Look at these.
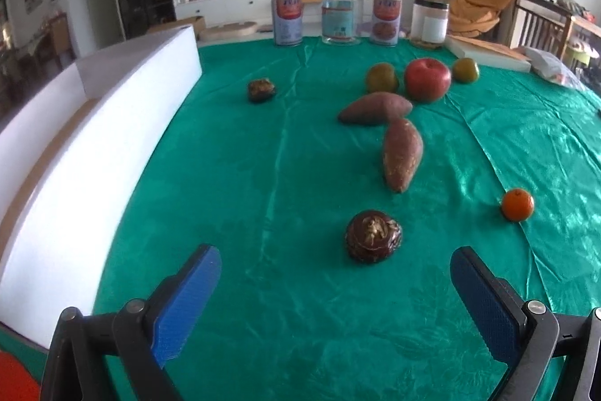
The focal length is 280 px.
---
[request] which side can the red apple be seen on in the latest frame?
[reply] Right
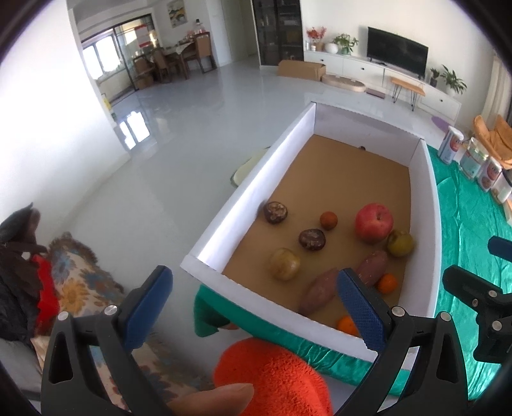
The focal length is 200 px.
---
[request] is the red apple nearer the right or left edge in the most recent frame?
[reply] Right
